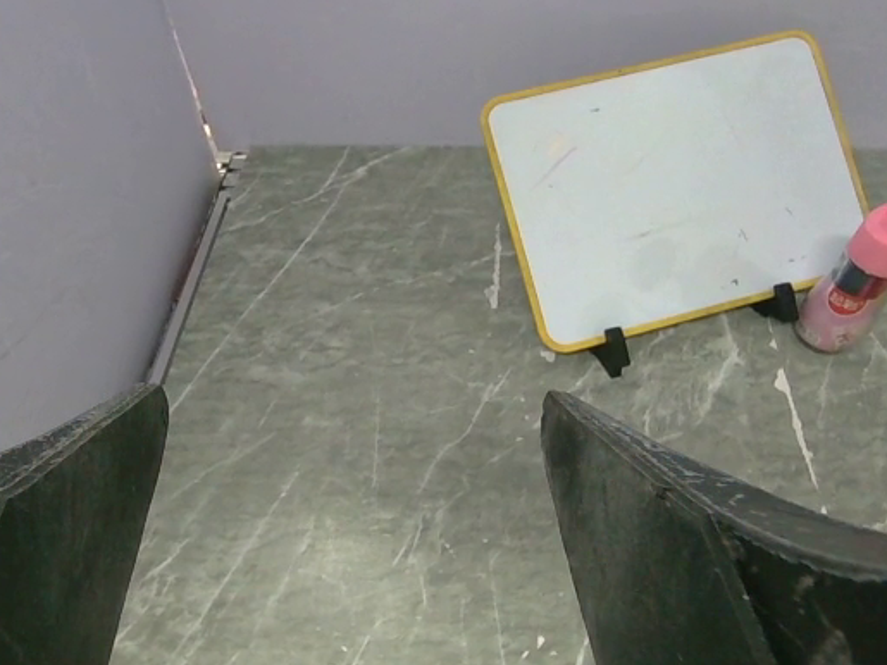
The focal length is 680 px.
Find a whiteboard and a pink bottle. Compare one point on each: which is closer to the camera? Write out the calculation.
Whiteboard: at (672, 188), depth ~ 54.5 cm
Pink bottle: at (839, 309), depth ~ 49.5 cm
Compare the depths: 49.5 < 54.5
Answer: pink bottle
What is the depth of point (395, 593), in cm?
45.4
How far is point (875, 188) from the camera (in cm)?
63.3
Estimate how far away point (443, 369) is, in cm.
56.0
